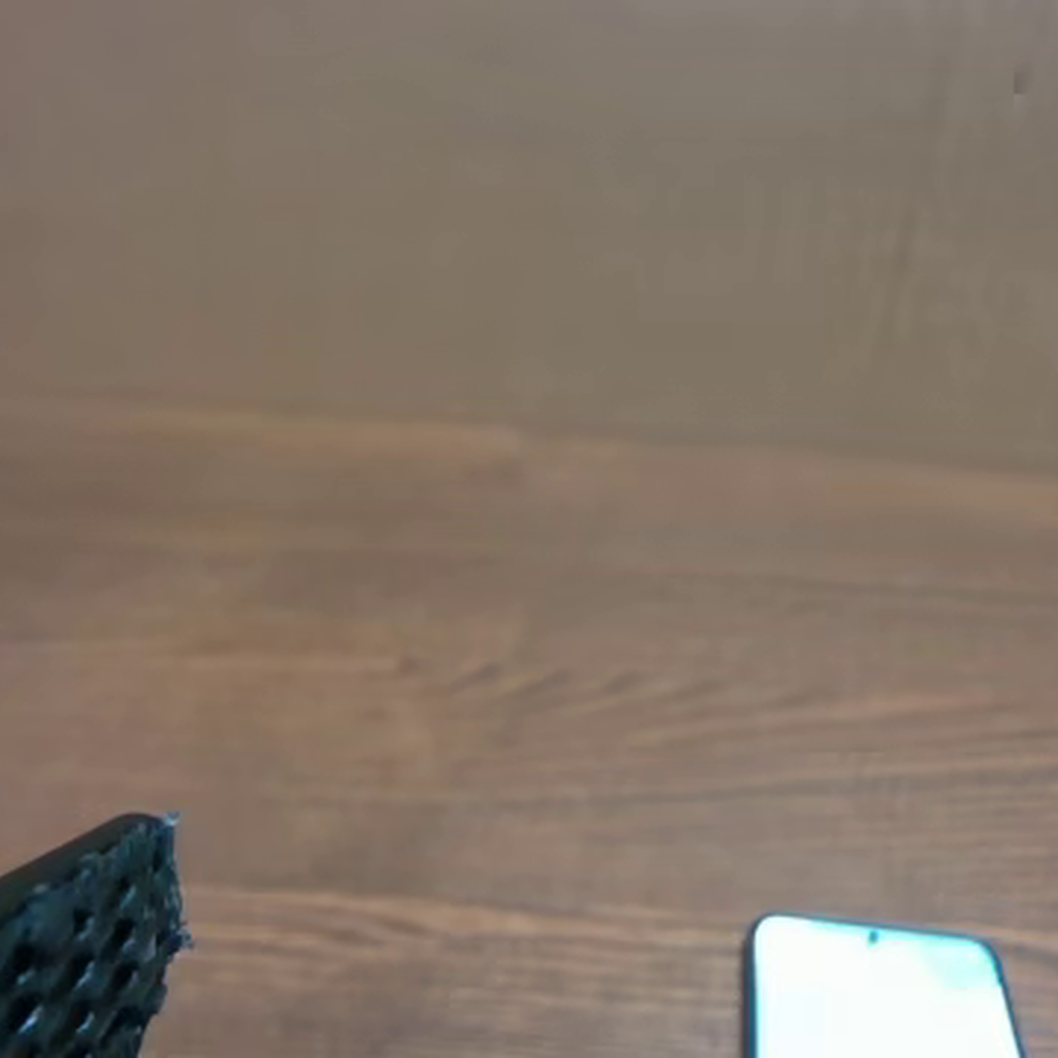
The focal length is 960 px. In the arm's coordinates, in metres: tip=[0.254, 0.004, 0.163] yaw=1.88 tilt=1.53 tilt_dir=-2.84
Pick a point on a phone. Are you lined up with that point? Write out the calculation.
Phone: pixel (868, 988)
Spot straight below the gripper: below the picture
Gap right in the picture ≈ 0.084 m
Gap up in the picture ≈ 0.112 m
Picture right, in the arm's axes = (cos(yaw), sin(yaw)) = (cos(1.88), sin(1.88)) = (-0.304, 0.953)
Picture up, in the arm's axes = (-sin(yaw), cos(yaw)) = (-0.953, -0.304)
Move = gap right * picture right + gap up * picture up = 0.084 * (-0.304, 0.953) + 0.112 * (-0.953, -0.304) = (-0.132, 0.046) m
Goal = tip + move = (0.254, 0.004) + (-0.132, 0.046) = (0.122, 0.050) m
Length of the move = sqrt((-0.132)^2 + 0.046^2) = 0.140 m
Lined up (within 0.02 m)? 0.140 >= 0.02, so no
